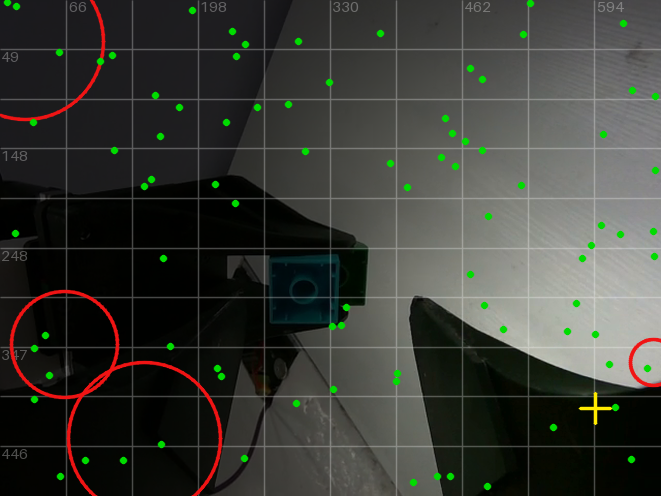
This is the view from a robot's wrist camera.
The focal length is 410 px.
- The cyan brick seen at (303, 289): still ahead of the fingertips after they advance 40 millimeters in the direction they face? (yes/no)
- No
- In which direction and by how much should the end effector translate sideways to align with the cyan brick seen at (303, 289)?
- Left by 11 millimeters
